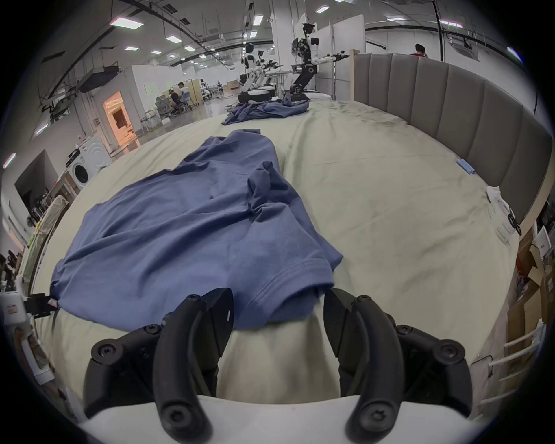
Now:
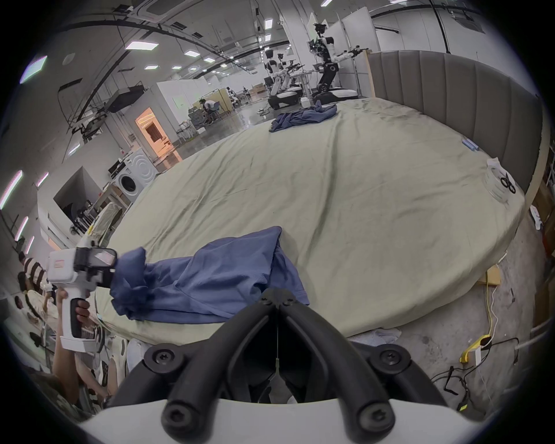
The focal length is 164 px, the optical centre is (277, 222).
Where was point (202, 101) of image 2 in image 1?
[172, 91]
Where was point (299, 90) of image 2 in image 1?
[272, 90]
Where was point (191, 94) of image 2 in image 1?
[164, 82]
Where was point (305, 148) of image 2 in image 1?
hidden
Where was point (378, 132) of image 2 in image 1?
[361, 136]
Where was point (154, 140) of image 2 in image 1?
[119, 126]
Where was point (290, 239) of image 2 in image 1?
hidden
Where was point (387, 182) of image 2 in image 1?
[381, 214]
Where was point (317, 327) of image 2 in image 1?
on the gripper
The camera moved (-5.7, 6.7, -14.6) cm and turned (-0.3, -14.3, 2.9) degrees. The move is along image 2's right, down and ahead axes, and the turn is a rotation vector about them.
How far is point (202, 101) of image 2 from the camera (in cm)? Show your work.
Same point in image 1: (172, 91)
Lens distortion: too large to triangulate
Depth by eye ≈ 506.3 cm
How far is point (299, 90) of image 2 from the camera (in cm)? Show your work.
Same point in image 1: (272, 90)
Lens distortion: too large to triangulate
Depth by eye ≈ 330.8 cm
